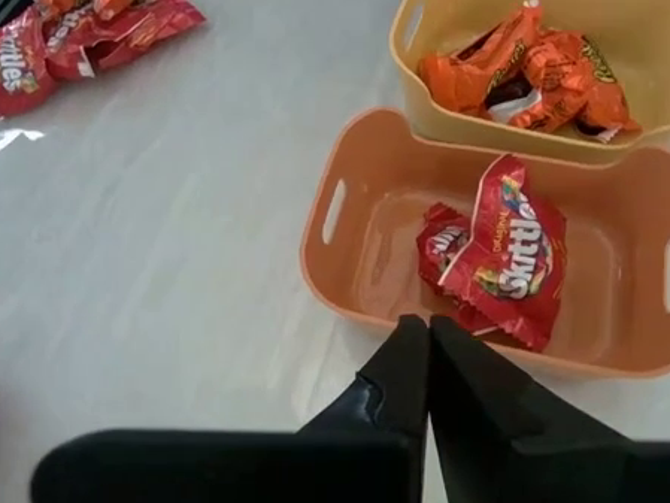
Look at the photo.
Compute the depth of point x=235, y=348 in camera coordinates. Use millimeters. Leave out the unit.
250
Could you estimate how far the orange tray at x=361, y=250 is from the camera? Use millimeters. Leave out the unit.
251
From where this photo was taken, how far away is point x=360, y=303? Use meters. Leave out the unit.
0.244
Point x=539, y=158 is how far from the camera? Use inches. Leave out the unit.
8.7
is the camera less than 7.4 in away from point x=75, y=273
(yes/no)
no
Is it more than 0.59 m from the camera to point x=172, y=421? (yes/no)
no
